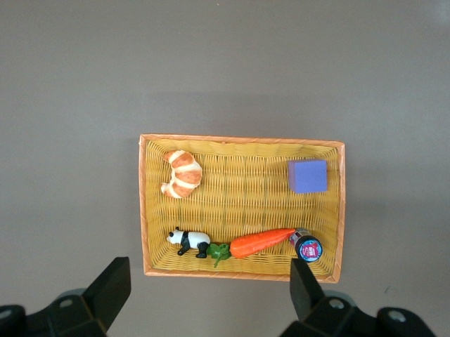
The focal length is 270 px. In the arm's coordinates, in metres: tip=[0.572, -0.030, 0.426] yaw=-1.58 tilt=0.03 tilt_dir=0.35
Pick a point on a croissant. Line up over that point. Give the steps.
Croissant: pixel (186, 170)
Where the gripper would land: (225, 188)
Gap right in the image ~ -0.073 m
Gap up in the image ~ 0.044 m
Image right, in the arm's axes = (cos(yaw), sin(yaw)) = (cos(-1.58), sin(-1.58)) = (-0.009, -1.000)
Image up, in the arm's axes = (-sin(yaw), cos(yaw)) = (1.000, -0.009)
Move = gap right * image right + gap up * image up = -0.073 * (-0.009, -1.000) + 0.044 * (1.000, -0.009) = (0.045, 0.073) m
New position = tip + move = (0.572, -0.030) + (0.045, 0.073) = (0.617, 0.043) m
Distance to move = sqrt(0.045**2 + 0.073**2) = 0.086 m
Already lined up (within 0.02 m)? 0.086 >= 0.02, so no
